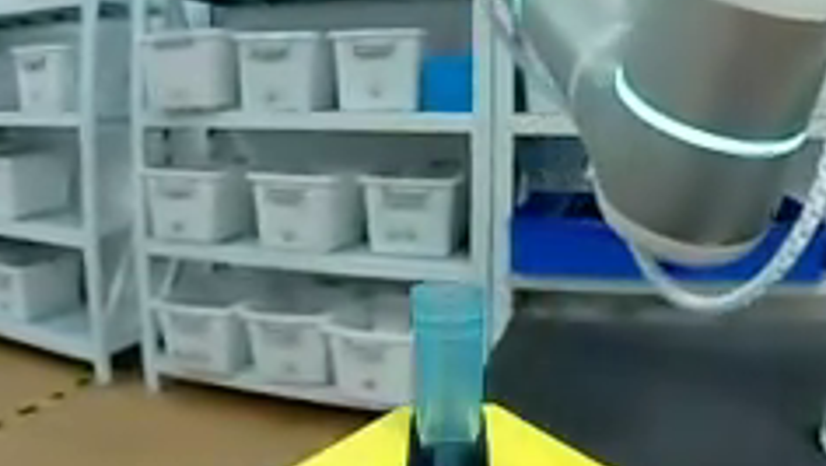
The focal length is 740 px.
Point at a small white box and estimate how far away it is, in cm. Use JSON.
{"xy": [285, 71], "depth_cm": 215.6}
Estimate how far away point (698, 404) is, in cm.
54.0
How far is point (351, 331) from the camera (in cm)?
210.8
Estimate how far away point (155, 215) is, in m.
2.262
